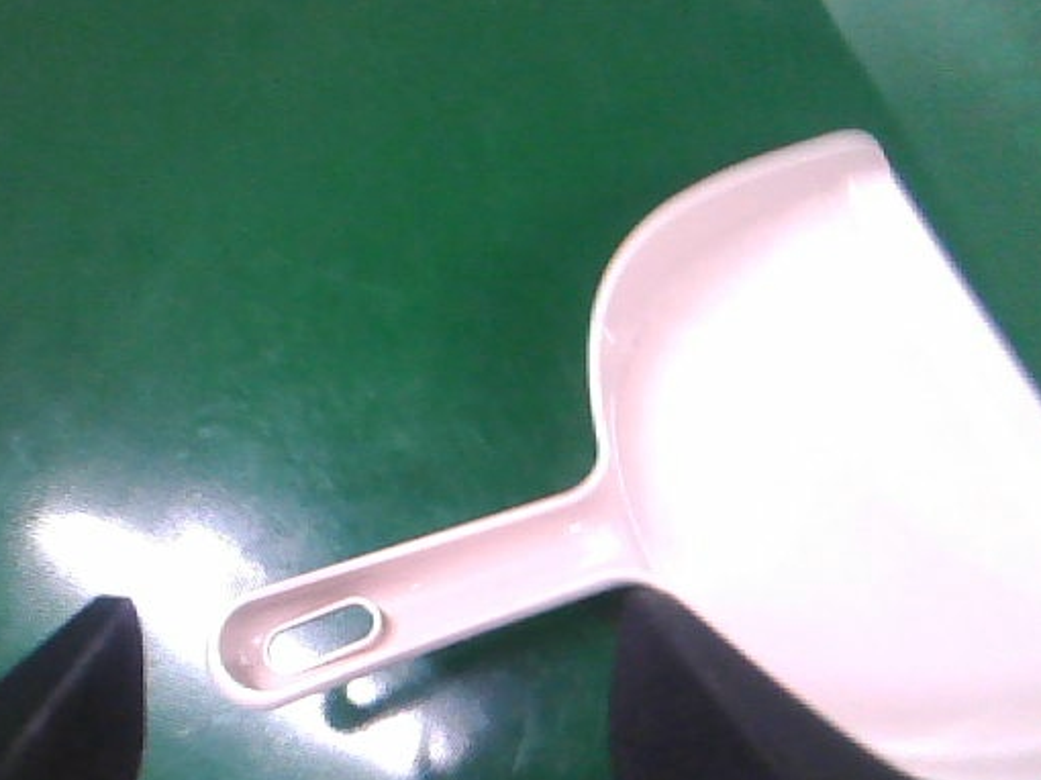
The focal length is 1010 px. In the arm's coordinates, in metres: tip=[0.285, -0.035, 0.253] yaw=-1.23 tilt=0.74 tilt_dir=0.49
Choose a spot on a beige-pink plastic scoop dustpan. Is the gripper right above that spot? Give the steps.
Beige-pink plastic scoop dustpan: pixel (823, 433)
Going straight down, the gripper lands at: (462, 736)
Error right in the image ≈ 0.131 m
Error up in the image ≈ 0.102 m
Image right, in the arm's axes = (cos(yaw), sin(yaw)) = (cos(-1.23), sin(-1.23)) = (0.334, -0.942)
Image up, in the arm's axes = (-sin(yaw), cos(yaw)) = (0.942, 0.334)
Move = error right · image right + error up · image up = 0.131 · (0.334, -0.942) + 0.102 · (0.942, 0.334) = (0.140, -0.089) m
Target = tip + move = (0.285, -0.035) + (0.140, -0.089) = (0.425, -0.124) m
Length of the move = √(0.140² + (-0.089)²) = 0.166 m
Lined up (within 0.02 m)? 0.166 ≥ 0.02, so no
